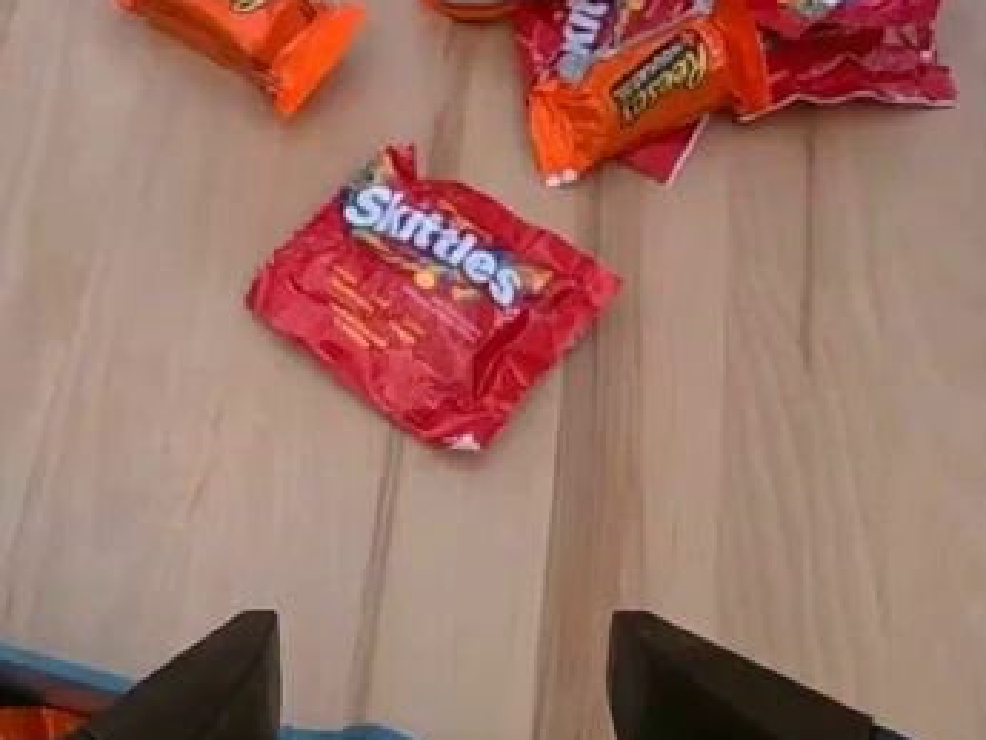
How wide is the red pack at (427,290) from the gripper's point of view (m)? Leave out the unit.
0.081

